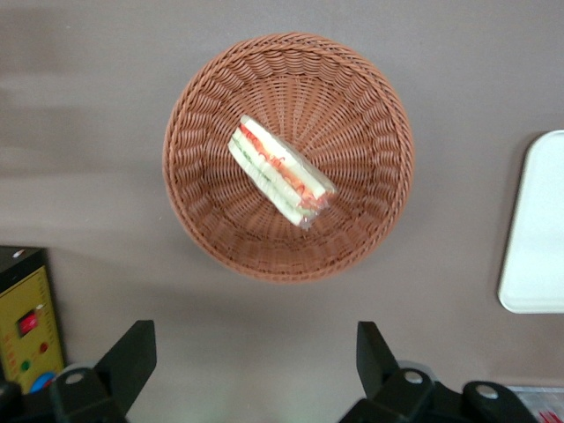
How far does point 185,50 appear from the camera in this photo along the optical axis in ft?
1.352

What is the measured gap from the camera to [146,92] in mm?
428

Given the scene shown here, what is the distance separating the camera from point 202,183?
1.466 ft

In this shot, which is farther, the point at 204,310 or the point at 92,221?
the point at 204,310

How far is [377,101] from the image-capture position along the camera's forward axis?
0.384 metres

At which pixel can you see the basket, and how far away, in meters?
(369, 115), 0.411 meters

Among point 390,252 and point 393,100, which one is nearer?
point 393,100

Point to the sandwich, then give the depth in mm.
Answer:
(279,171), 357 mm

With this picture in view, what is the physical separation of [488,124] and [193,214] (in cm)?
39.3

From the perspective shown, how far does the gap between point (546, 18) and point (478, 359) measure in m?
0.485

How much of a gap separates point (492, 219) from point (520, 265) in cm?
8.7

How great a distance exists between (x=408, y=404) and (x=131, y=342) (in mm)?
96

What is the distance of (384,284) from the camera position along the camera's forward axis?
0.508m

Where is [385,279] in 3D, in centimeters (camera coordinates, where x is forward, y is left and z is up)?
(50.6, -15.0, -9.4)

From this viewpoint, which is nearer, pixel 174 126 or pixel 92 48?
pixel 174 126

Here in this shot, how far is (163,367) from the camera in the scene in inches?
22.05

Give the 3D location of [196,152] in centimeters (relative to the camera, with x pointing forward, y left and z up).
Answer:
(42.9, 11.1, 7.9)

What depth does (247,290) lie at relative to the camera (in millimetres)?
513

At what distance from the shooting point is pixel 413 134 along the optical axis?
43.9 cm
